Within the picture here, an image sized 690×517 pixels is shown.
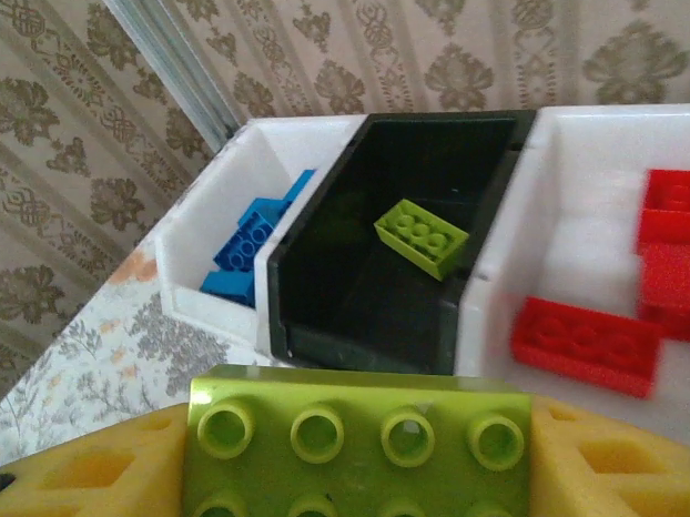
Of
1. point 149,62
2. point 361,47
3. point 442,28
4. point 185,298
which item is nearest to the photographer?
point 185,298

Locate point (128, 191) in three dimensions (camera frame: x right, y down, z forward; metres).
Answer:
(-0.276, -0.085, 0.549)

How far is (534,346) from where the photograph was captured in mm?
220

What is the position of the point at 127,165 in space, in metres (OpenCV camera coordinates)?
(-0.274, -0.117, 0.543)

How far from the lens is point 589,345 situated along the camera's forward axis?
21.0 cm

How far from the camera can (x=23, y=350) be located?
481 mm

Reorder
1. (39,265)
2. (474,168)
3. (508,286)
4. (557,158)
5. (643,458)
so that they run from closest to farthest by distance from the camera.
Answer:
(643,458) < (508,286) < (557,158) < (474,168) < (39,265)

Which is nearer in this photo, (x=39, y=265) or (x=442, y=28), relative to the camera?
(x=442, y=28)

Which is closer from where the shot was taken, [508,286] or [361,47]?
[508,286]

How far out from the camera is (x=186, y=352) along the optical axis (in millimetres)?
351

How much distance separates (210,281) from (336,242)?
115 mm

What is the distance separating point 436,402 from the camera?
0.08m

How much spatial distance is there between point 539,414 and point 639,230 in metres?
0.20

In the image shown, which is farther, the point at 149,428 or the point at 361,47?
the point at 361,47

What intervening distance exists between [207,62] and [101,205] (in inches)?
8.91

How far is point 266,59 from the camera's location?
0.51 m

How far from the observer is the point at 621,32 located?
1.028 feet

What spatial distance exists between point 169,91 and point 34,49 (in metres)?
0.15

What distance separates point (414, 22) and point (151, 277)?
0.35 m

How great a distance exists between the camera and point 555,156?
0.25 m

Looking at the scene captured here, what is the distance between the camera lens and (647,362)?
195 mm

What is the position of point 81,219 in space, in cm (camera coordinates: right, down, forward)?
(-31.1, -4.7, 50.9)
